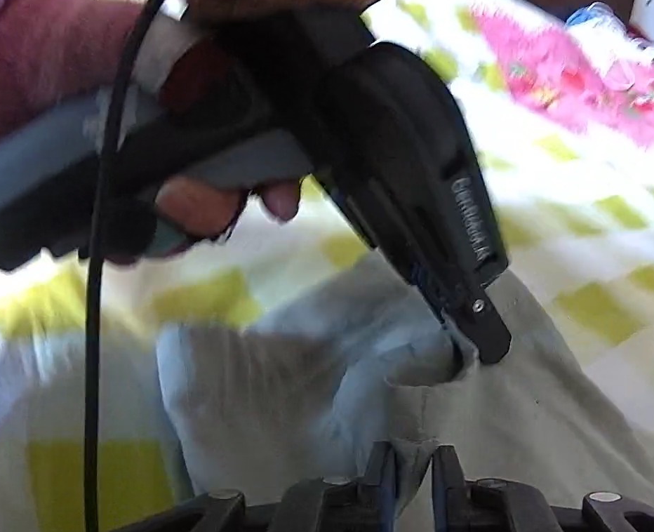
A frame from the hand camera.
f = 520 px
Query: Could you tell me how far apart the surface at (154, 205) and the surface at (112, 389) really are (centimetres)? No need to be exact.
Result: 8cm
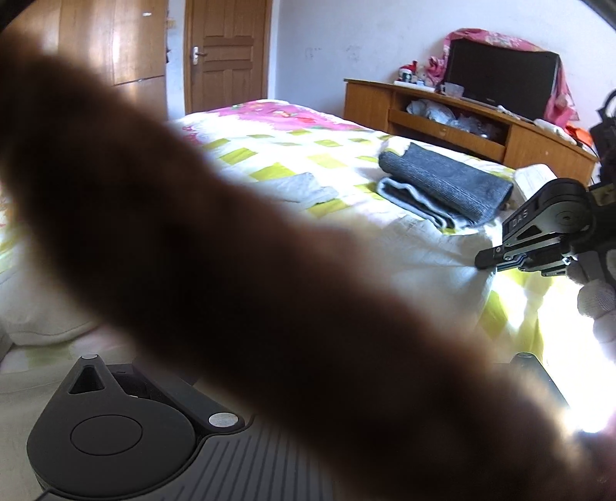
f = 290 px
Query: Could you tell me how far apart the surface at (390, 194) and the surface at (461, 89) really are (centimetres)? No need to be exact.
Result: 130cm
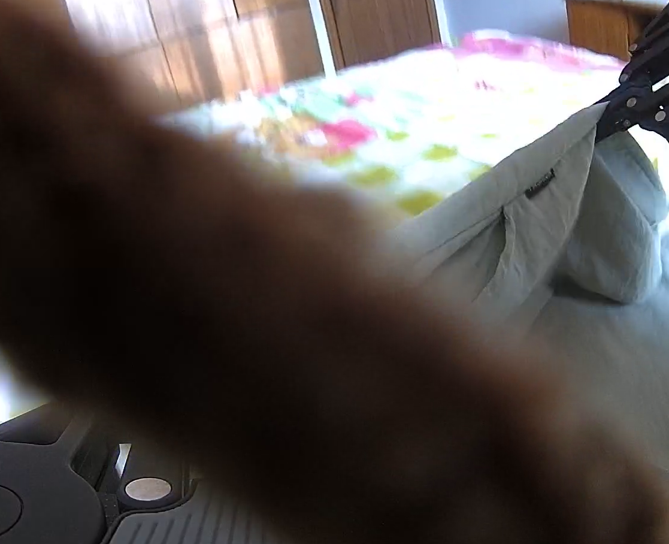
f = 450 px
Query: Could you tell me how far apart the surface at (389, 73) and the surface at (396, 70) really are (centimetres)? No need to be exact.
Result: 3cm
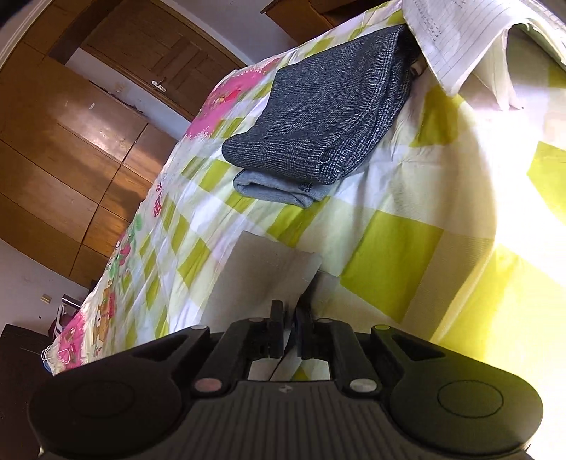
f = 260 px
Query: Could you tell me how far apart the surface at (431, 53) and the surface at (423, 109) really are (centimetres)? No need to be exact.
Result: 5cm
